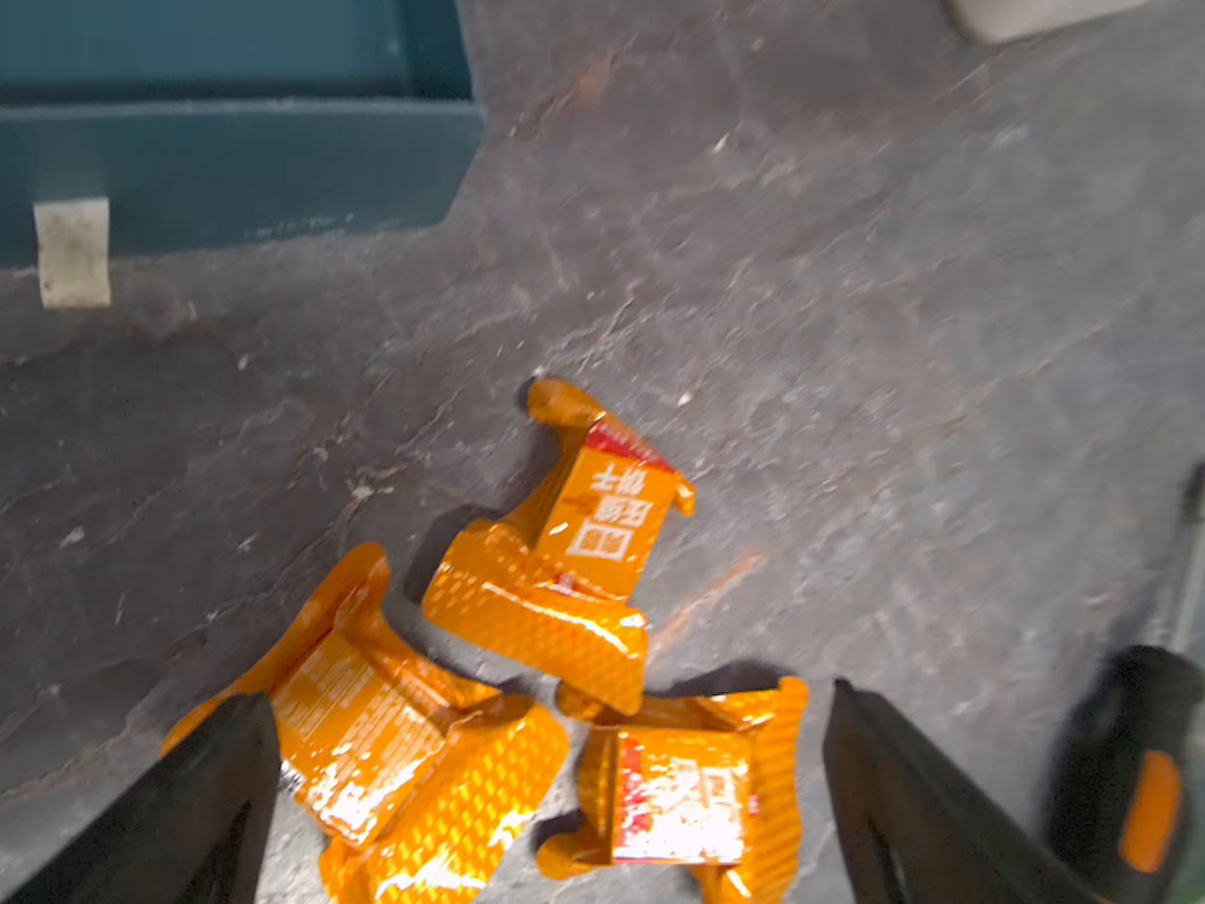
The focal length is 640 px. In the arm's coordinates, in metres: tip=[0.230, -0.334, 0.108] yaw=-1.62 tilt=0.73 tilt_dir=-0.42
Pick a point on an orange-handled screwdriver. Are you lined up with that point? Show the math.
Orange-handled screwdriver: at (1134, 774)
Going straight down, the gripper lands at: (441, 636)
Offset right in the picture ~ 0.252 m
Offset up in the picture ~ -0.057 m
Picture right, in the arm's axes = (cos(yaw), sin(yaw)) = (cos(-1.62), sin(-1.62)) = (-0.049, -0.999)
Picture up, in the arm's axes = (-sin(yaw), cos(yaw)) = (0.999, -0.049)
Move = offset right * picture right + offset up * picture up = 0.252 * (-0.049, -0.999) + (-0.057) * (0.999, -0.049) = (-0.069, -0.249) m
Goal = tip + move = (0.230, -0.334) + (-0.069, -0.249) = (0.161, -0.583) m
Distance to move = sqrt((-0.069)**2 + (-0.249)**2) = 0.258 m
Lined up (within 0.02 m)? 0.258 >= 0.02, so no
